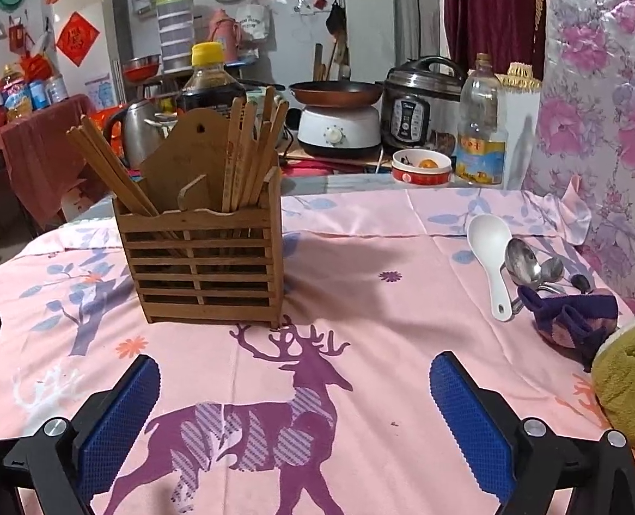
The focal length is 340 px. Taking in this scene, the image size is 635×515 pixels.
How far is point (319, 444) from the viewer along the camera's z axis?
197mm

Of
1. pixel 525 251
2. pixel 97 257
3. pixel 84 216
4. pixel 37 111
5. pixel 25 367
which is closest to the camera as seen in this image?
pixel 25 367

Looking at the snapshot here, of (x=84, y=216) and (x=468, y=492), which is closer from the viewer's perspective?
(x=468, y=492)

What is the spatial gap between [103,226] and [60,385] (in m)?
0.37

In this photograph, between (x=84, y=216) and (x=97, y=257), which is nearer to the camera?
(x=97, y=257)

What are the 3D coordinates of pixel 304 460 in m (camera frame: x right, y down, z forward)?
(-0.006, 0.130, 0.186)

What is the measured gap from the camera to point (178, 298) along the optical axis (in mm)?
305

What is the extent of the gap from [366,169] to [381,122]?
146mm

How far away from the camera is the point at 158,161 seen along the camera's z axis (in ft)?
0.97

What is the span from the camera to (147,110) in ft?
2.87

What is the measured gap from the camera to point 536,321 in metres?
0.26

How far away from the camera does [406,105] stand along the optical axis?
76.3 centimetres

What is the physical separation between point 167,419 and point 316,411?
0.366ft

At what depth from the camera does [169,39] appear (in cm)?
163.4

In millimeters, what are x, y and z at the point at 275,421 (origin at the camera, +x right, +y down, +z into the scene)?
(-28, 116, 214)

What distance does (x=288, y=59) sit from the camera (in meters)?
2.06

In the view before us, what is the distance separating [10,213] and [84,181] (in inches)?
30.84
